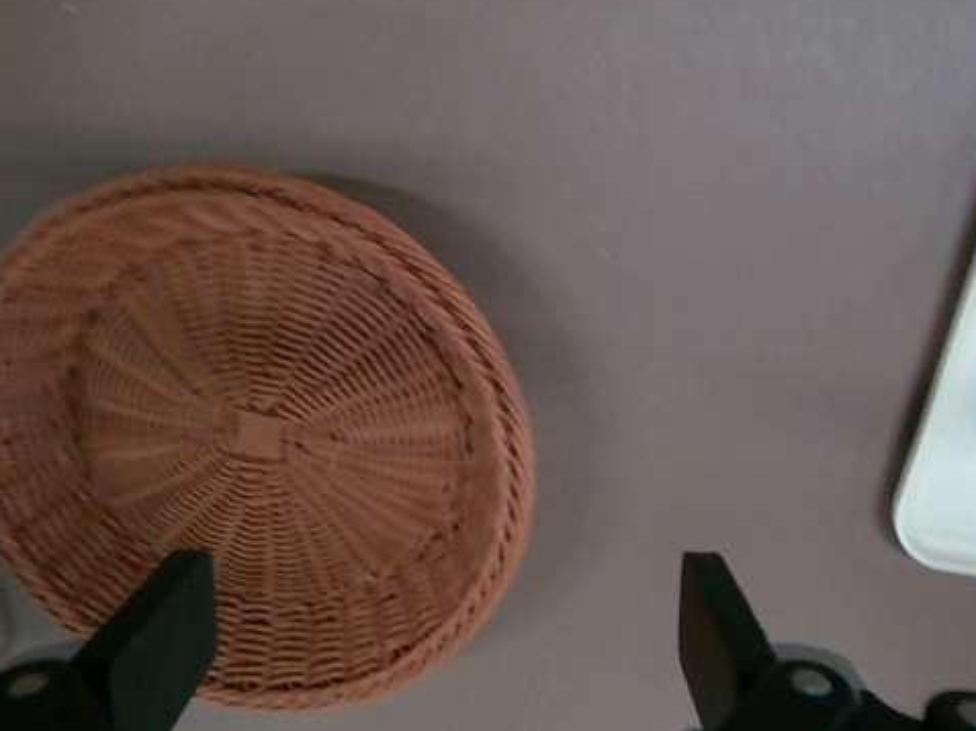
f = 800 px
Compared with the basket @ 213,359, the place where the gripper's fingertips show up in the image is lower.
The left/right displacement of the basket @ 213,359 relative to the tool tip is 14.6 cm left.
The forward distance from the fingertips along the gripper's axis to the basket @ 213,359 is 26.1 cm.
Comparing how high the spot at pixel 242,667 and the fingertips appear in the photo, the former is lower.
